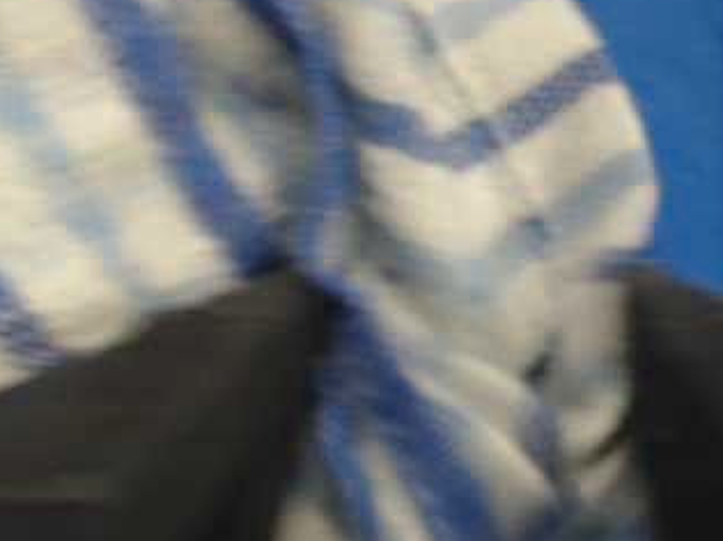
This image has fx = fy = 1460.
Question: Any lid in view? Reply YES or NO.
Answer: NO

